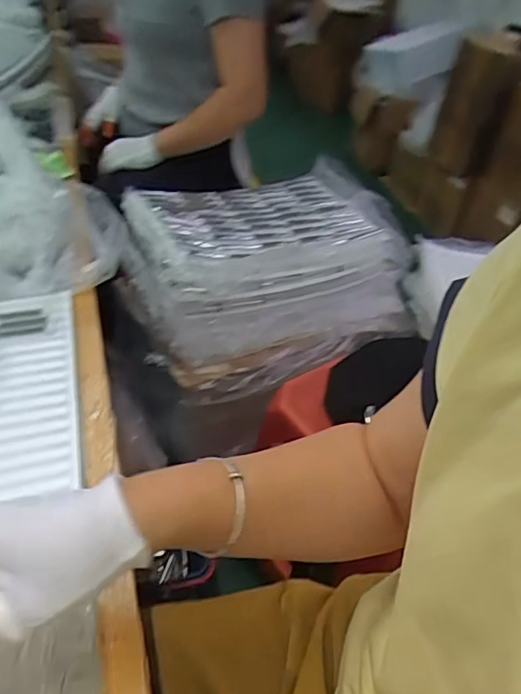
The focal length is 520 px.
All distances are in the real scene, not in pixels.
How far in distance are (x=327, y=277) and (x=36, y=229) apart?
19.67 inches

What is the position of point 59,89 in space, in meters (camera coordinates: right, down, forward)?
(-0.498, -0.639, 1.280)

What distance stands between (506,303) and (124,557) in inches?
8.91

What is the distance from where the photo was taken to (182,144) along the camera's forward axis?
1145 millimetres

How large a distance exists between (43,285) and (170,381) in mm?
313

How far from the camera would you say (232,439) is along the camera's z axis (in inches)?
40.69

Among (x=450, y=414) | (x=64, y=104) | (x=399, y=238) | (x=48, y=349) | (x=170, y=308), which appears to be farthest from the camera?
(x=64, y=104)

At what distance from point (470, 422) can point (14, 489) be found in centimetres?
36.1

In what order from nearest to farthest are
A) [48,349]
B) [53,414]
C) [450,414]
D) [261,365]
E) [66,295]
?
[450,414]
[53,414]
[48,349]
[66,295]
[261,365]

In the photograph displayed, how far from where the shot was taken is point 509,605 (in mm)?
212

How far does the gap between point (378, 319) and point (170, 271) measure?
42.5 centimetres

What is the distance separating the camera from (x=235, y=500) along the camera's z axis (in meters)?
0.321

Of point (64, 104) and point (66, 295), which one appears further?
point (64, 104)

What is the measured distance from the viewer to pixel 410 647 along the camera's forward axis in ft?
0.858

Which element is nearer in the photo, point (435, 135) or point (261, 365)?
point (261, 365)

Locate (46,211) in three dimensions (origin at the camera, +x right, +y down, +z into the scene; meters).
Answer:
(-0.283, -0.180, 0.683)

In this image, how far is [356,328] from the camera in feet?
3.214

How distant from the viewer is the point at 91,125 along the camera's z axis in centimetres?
126.8

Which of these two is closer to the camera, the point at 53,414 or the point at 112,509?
the point at 112,509

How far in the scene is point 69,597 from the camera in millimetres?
258

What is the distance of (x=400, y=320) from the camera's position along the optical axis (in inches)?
40.18

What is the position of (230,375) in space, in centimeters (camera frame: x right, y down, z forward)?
(-5.1, 4.9, 87.0)

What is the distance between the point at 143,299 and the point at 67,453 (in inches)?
18.61
